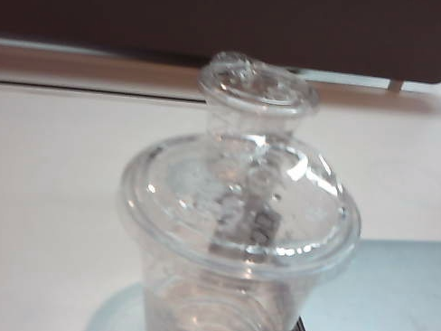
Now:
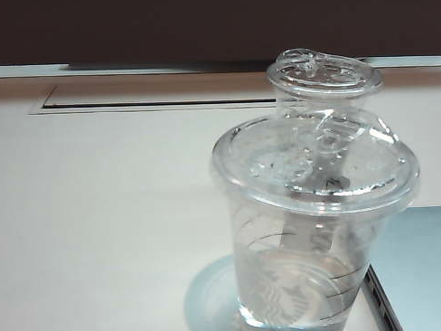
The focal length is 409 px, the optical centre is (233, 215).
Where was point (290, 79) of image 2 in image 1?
[223, 87]
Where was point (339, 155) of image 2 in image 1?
[274, 196]
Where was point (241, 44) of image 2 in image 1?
[174, 37]
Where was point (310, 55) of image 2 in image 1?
[246, 62]
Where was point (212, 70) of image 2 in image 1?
[140, 59]
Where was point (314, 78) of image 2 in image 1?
[250, 89]
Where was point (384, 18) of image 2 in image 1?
[320, 32]
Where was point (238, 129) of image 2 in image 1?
[157, 149]
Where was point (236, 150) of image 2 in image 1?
[152, 179]
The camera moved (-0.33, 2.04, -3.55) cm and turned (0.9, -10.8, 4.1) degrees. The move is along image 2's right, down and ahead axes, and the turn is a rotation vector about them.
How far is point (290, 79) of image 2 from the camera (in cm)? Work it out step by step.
In image 1: (223, 87)
Lens distortion: small
Without the rotation = (223, 87) rotated by (-0.9, 10.8, -4.1) degrees = (291, 91)
Disparity in y = 91 - 79 = 12 px
Pixels from centre = 91 - 215 = -124 px
Depth = (focal length * move down - pixels from centre * move ahead) / disparity = (409 * 2.04 - (-124) * (-3.55)) / 12 = (834.36 - 440.2) / 12 = 394.16 / 12 = 32.8 cm
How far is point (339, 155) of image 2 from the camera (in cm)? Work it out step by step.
In image 1: (274, 196)
Lens distortion: small
Without the rotation = (274, 196) rotated by (-0.9, 10.8, -4.1) degrees = (353, 196)
Disparity in y = 196 - 155 = 41 px
Pixels from centre = 196 - 215 = -19 px
Depth = (focal length * move down - pixels from centre * move ahead) / disparity = (409 * 2.04 - (-19) * (-3.55)) / 41 = (834.36 - 67.45) / 41 = 766.91 / 41 = 18.7 cm
